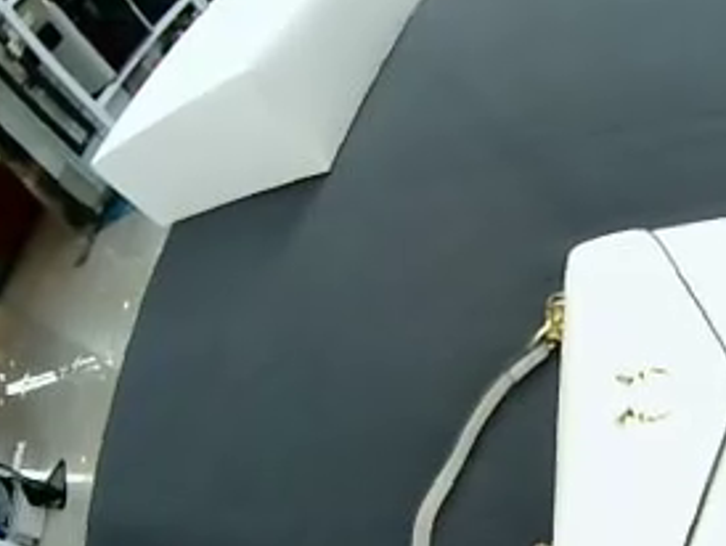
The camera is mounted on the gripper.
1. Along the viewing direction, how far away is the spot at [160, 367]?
It's 22.3 inches away.
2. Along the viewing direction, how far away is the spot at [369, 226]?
It's 19.4 inches away.
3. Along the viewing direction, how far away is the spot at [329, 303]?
It's 18.3 inches away.
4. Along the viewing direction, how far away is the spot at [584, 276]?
It's 11.1 inches away.
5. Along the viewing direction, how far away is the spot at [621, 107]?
It's 16.7 inches away.
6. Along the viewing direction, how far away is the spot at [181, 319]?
It's 23.2 inches away.
